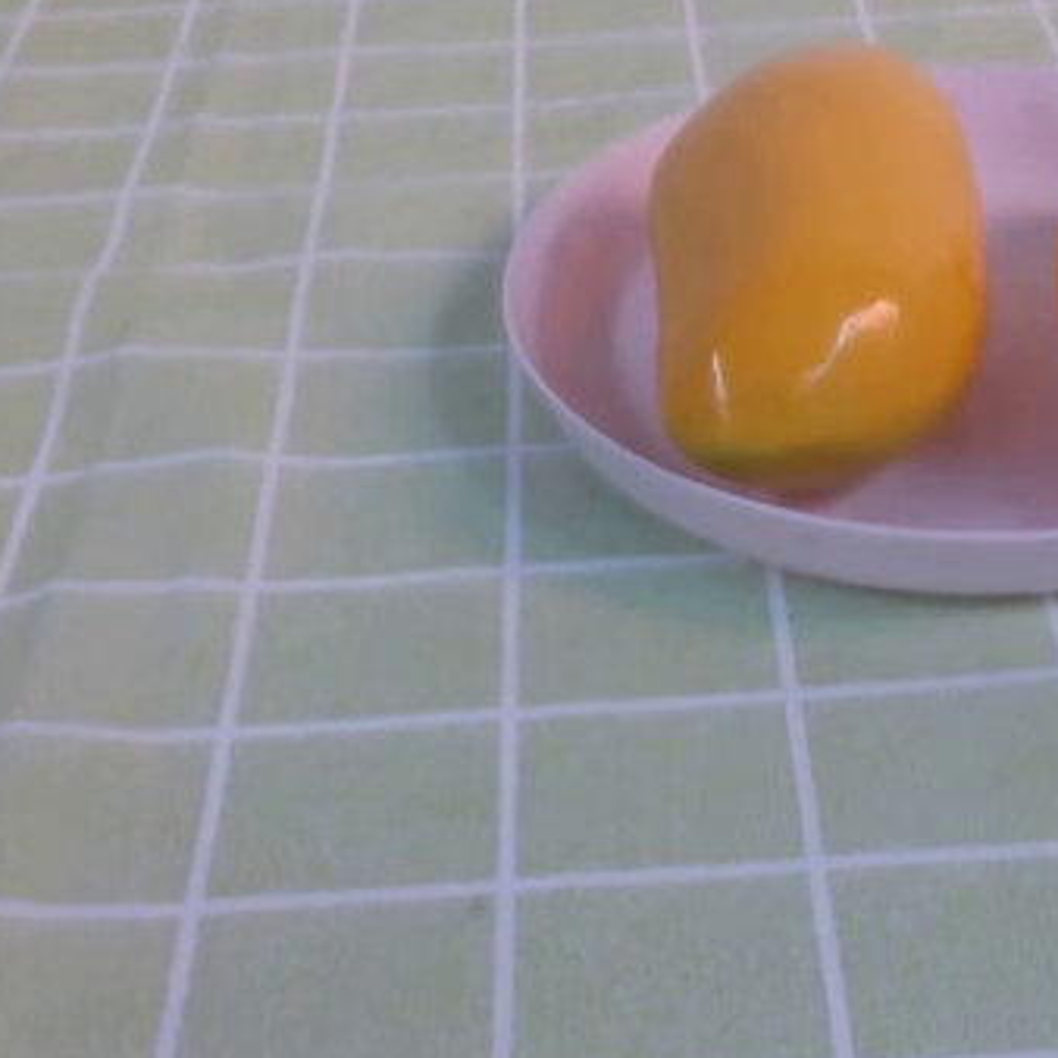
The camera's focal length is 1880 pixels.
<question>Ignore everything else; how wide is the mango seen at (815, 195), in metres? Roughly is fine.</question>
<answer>0.06 metres</answer>
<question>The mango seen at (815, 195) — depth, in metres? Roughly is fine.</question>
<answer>0.34 metres</answer>
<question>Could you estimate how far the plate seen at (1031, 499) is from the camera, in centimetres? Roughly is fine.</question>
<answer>36 centimetres</answer>
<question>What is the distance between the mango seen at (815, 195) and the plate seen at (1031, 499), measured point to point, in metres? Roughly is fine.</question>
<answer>0.07 metres</answer>
